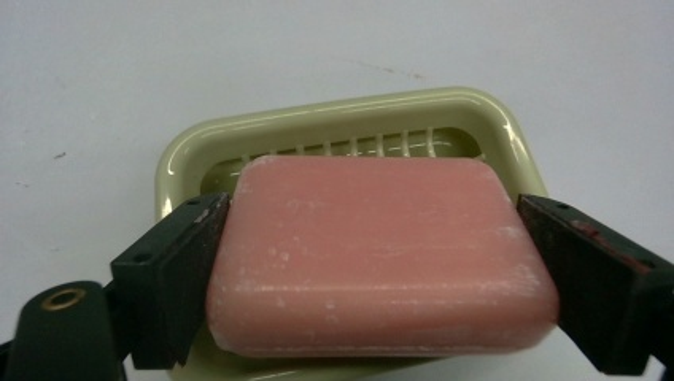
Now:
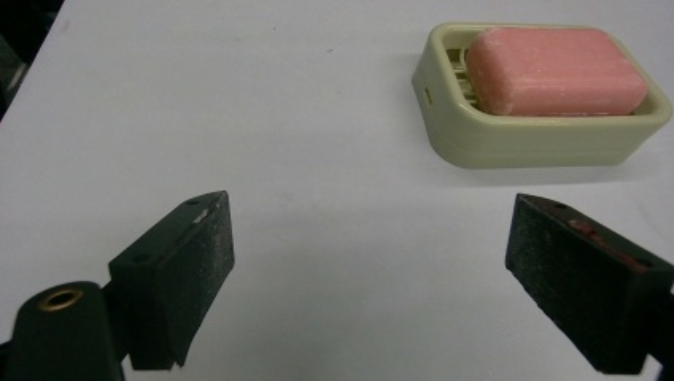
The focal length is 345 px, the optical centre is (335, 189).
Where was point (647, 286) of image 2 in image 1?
on the gripper
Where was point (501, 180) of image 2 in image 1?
out of view
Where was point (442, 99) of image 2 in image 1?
hidden
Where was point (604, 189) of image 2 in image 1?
out of view
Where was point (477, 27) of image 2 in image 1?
[258, 124]
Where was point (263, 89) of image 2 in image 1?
out of view
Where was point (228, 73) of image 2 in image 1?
out of view
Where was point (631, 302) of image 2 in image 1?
on the gripper
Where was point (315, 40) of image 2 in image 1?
[39, 135]
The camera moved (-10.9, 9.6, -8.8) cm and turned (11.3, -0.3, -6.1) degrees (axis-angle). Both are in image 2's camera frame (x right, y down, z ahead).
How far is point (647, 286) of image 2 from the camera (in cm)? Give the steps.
Match in image 1: it moves with the camera, so can't triangulate
Estimated depth ~ 6.0 cm
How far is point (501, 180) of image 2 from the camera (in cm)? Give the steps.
Match in image 1: out of view, so can't triangulate
Estimated depth ~ 18.7 cm
